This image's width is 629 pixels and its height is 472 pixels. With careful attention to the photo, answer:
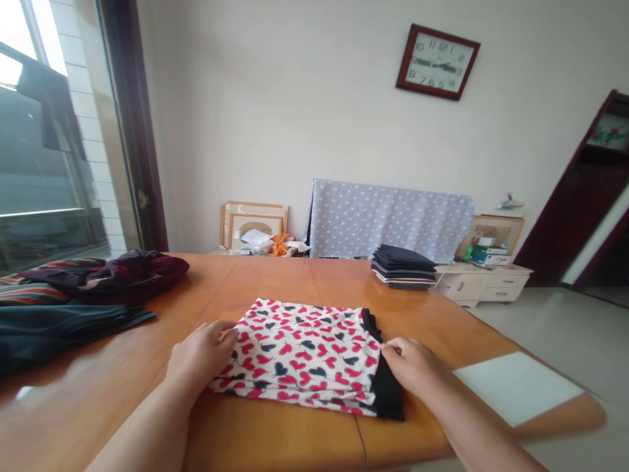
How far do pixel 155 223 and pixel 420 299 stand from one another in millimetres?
1584

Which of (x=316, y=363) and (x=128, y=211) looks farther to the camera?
(x=128, y=211)

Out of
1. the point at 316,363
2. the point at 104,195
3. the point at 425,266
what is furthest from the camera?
the point at 104,195

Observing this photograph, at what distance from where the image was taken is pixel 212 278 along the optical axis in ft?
2.382

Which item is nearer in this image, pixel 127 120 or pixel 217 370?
pixel 217 370

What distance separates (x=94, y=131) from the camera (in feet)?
3.831

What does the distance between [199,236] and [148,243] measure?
347mm

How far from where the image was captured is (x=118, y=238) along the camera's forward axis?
1443 mm

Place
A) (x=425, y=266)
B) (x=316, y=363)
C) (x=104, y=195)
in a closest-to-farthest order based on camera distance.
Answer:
1. (x=316, y=363)
2. (x=425, y=266)
3. (x=104, y=195)

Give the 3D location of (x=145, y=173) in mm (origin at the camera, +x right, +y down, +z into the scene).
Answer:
(-970, -479, 1268)

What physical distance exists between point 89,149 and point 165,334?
4.911ft

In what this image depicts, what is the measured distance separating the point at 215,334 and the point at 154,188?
1.400 meters

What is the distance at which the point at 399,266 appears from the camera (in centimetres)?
69.4

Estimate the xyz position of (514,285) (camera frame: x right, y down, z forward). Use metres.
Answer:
(1.949, 0.639, 1.933)

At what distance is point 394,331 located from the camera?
1.607ft

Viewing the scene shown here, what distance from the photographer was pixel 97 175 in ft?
4.173

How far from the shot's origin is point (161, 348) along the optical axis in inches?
15.90

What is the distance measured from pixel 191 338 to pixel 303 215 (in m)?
1.329

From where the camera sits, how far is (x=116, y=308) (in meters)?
0.478

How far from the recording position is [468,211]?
169.5 centimetres

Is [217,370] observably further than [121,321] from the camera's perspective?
No

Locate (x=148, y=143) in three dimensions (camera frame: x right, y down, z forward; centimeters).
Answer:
(-89.9, -66.7, 120.7)

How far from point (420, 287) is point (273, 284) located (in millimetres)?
518
